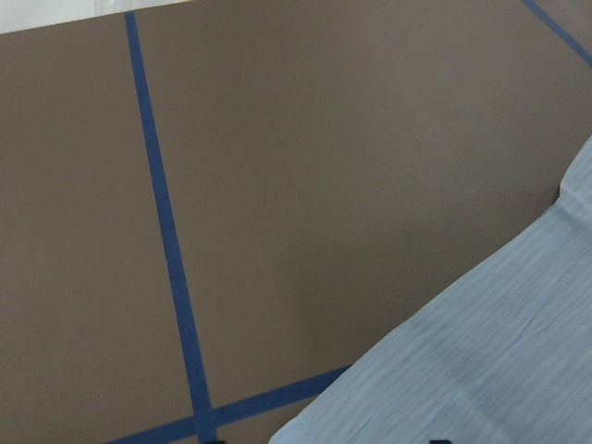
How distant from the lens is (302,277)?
279 millimetres

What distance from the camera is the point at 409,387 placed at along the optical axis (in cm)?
24.1

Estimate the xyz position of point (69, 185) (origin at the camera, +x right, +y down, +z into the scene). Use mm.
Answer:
(-166, -29, 316)

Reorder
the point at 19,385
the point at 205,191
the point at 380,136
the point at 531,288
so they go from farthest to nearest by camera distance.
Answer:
the point at 380,136 > the point at 205,191 > the point at 531,288 > the point at 19,385

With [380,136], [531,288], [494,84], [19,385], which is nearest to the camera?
[19,385]

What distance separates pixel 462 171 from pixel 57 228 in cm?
29.5

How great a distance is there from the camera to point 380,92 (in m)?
0.372

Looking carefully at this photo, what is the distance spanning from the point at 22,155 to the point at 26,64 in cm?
11.3

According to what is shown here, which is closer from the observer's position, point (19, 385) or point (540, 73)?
point (19, 385)

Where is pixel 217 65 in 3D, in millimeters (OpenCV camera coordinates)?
(-71, -144, 389)

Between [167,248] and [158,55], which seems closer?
[167,248]

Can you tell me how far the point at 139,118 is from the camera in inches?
13.86

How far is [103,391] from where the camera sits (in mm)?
241

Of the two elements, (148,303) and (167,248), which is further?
(167,248)

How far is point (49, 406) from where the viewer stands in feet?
0.774

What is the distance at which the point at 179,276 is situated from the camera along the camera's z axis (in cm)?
27.9

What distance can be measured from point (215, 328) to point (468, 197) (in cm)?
20.0

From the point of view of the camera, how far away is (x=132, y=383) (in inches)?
9.58

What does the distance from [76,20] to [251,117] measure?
0.223m

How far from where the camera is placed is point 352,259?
0.286 m

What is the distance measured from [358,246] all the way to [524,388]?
12.6 centimetres

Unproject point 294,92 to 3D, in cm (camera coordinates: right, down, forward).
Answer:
(-0.2, -11.4, 37.1)

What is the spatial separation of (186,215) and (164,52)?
0.609ft
